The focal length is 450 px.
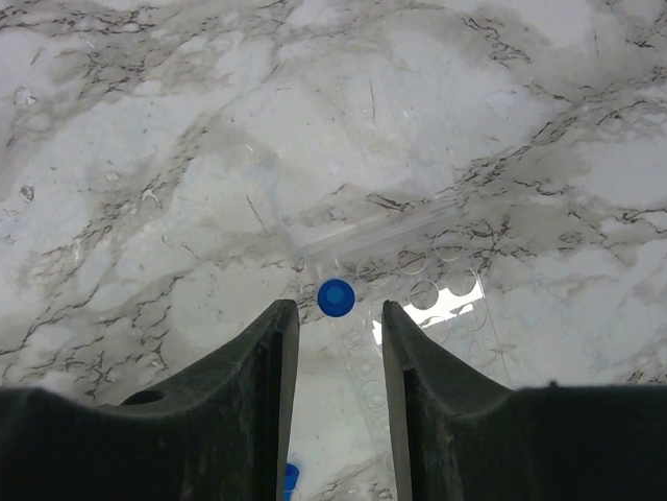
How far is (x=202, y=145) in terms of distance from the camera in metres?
0.229

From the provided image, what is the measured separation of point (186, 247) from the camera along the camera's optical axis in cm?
23.4

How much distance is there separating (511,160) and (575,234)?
57mm

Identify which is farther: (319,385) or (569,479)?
(319,385)

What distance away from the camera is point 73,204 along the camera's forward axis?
0.229m

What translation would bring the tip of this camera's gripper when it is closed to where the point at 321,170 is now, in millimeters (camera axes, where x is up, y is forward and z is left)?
(61, 84, 8)

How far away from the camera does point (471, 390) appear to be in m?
0.074

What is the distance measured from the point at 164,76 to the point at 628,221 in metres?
0.260

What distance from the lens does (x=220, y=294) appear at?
0.782ft

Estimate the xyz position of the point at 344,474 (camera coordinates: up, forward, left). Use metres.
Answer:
(-0.127, 0.255, -0.006)

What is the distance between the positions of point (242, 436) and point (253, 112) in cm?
18.2

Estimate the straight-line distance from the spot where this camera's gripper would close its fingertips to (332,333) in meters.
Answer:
0.098

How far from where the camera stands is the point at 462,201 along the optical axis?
0.240 m

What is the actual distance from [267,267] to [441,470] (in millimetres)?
190

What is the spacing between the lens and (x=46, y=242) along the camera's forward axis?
230 mm

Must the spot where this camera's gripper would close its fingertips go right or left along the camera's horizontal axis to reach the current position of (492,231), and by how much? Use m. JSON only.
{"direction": "right", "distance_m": 0.085}

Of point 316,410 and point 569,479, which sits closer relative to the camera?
point 569,479

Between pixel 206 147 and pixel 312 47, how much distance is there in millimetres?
72

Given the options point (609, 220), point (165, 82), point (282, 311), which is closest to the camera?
point (282, 311)

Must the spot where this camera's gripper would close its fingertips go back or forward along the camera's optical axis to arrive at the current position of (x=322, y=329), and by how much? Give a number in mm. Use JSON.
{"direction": "forward", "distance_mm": 95}

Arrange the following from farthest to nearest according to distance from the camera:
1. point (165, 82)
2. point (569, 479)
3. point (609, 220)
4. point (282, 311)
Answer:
1. point (609, 220)
2. point (165, 82)
3. point (282, 311)
4. point (569, 479)

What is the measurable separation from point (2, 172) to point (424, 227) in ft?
0.693

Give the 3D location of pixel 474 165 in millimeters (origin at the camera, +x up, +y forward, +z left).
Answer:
(45, 238, -75)

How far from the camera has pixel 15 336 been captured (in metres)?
0.235

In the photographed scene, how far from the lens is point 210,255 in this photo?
0.773 ft

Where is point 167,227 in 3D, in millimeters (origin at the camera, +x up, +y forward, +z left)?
(12, 233, 84)
